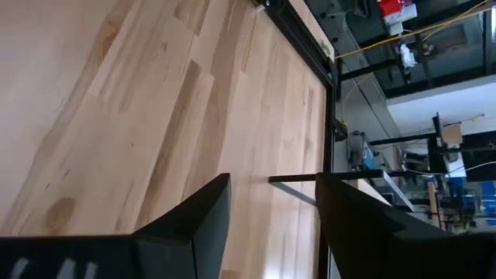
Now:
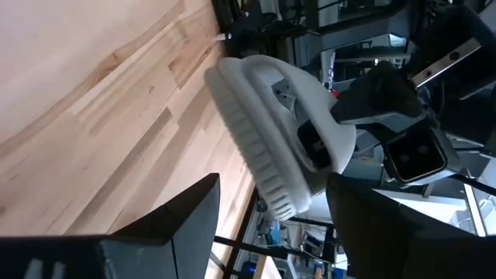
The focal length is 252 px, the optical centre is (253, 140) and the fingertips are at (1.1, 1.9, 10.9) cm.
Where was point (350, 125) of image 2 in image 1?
out of view
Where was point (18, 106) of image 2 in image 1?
[38, 103]
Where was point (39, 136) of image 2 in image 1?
[72, 125]
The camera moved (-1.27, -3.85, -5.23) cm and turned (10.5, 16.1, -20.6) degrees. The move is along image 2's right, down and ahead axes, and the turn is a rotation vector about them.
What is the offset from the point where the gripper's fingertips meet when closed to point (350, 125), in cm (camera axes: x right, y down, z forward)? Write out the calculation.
Match in image 1: out of view, so can't triangulate
Depth by eye ≈ 19.4 cm
Right of the camera = (x - centre x) · depth / focal length = (350 - 253) · 19.4 / 252 = 7.5 cm
Down from the camera = (y - centre y) · depth / focal length = (125 - 140) · 19.4 / 252 = -1.2 cm
Offset = (right, down, depth) - fingertips = (7.5, -1.2, 19.4) - (1.1, 1.9, 10.9) = (6.4, -3.1, 8.5) cm
Would closing now pinch that exact spot? no
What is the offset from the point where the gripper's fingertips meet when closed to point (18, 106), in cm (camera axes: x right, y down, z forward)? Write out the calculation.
Match in image 1: (38, 103)
Lens distortion: small
With the camera's turn undone = (38, 103) rotated by (-10.5, -16.1, 20.6) degrees = (-79, 34)
Shift in x = -79 - 18 = -97 px
Pixels from centre = -79 - 253 = -332 px
Depth = (focal length · move right - pixels from centre · move ahead) / shift = (252 · (-1.27) - (-332) · (-5.23)) / (-97) = (-320.04 - 1736.36) / (-97) = -2056.4 / (-97) = 21.2 cm
Right of the camera ≈ -20.0 cm
Down from the camera ≈ -2.9 cm
Offset = (right, down, depth) - fingertips = (-20.0, -2.9, 21.2) - (1.1, 1.9, 10.9) = (-21.1, -4.8, 10.3) cm
Would closing now pinch that exact spot? no
